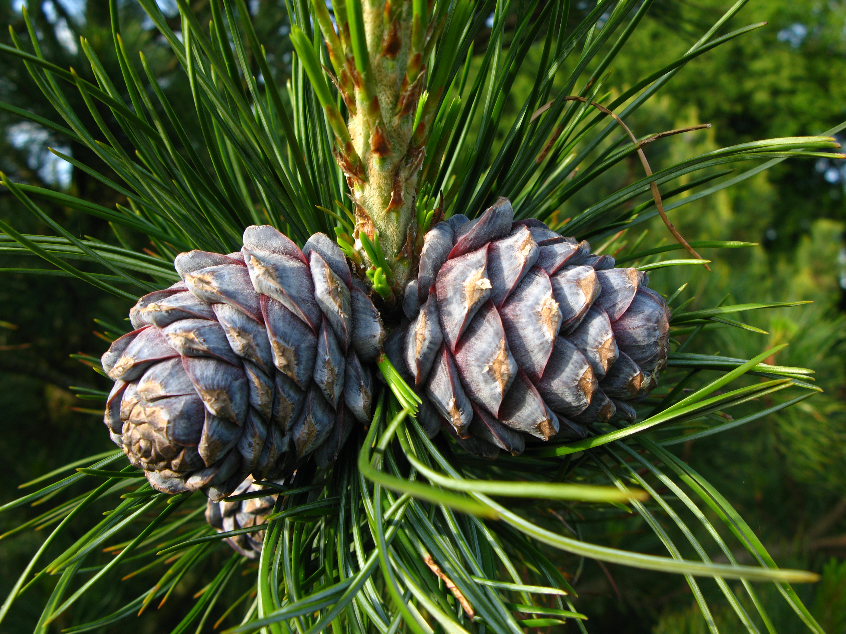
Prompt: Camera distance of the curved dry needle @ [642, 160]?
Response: approx. 0.152 m

